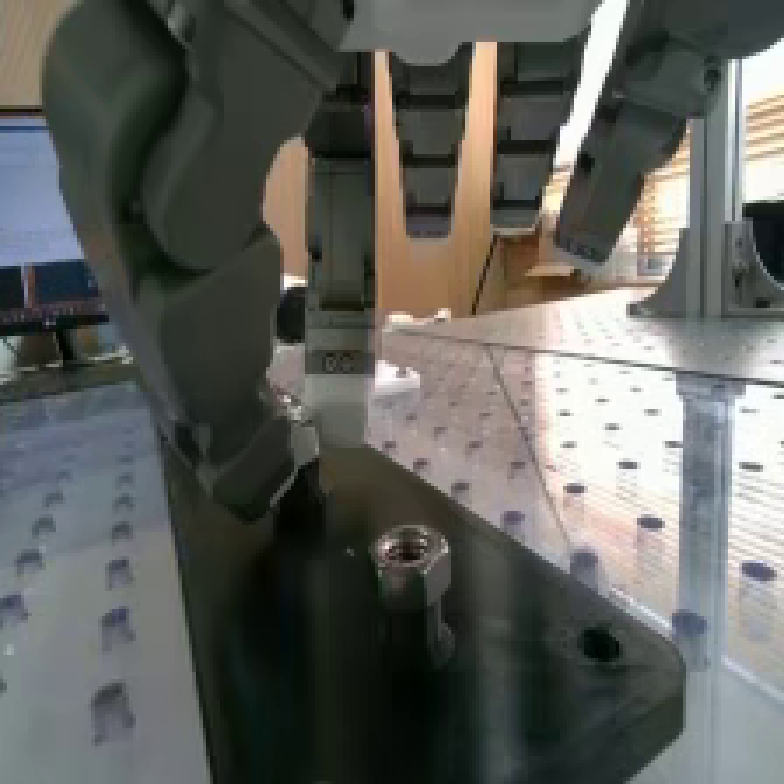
### Distance of the larger nut from the lens (millimeters)?
74 mm

### How far should the jaws open to grab the larger nut (millimeters)?
12 mm

